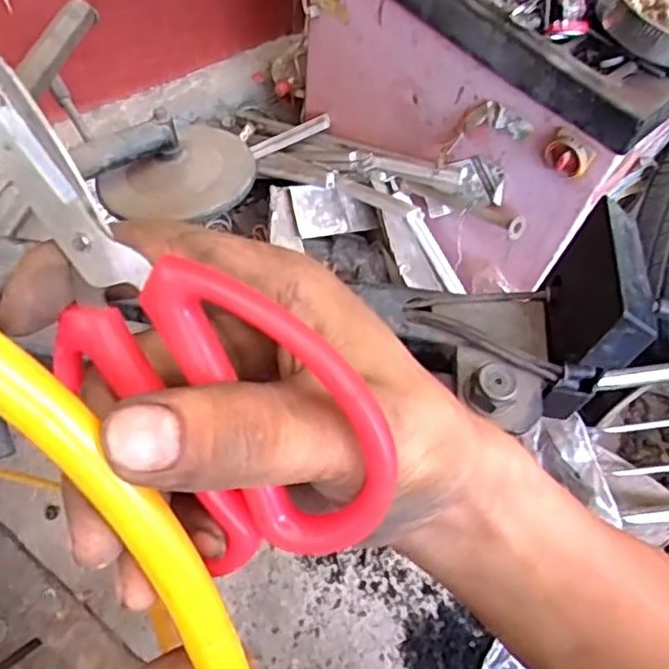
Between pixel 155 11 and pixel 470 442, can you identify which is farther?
pixel 155 11

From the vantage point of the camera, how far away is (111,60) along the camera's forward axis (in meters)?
1.69

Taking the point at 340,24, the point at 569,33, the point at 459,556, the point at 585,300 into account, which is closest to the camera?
the point at 459,556

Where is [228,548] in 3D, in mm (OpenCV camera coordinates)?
(-29, 58, 182)

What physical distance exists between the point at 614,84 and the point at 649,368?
0.70 m

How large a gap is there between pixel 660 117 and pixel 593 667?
3.145 ft

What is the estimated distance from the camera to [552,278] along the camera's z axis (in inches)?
21.97

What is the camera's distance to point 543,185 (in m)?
1.19

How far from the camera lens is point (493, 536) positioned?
22.9 centimetres

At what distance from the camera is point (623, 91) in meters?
0.95

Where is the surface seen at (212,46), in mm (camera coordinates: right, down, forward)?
(-352, -828, 1839)

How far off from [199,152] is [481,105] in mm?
523

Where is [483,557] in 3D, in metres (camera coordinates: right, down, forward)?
(0.052, 0.078, 0.234)

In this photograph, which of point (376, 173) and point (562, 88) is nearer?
point (562, 88)

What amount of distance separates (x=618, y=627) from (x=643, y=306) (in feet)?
0.79

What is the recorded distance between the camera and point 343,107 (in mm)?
1497

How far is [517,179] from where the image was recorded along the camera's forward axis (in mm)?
1232

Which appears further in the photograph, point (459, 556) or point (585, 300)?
point (585, 300)

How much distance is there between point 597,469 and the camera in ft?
4.29

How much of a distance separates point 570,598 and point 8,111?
24.5cm

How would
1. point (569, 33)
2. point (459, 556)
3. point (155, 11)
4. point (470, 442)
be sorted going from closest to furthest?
point (470, 442), point (459, 556), point (569, 33), point (155, 11)

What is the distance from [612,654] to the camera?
0.27 metres

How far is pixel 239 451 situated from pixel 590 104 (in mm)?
1060
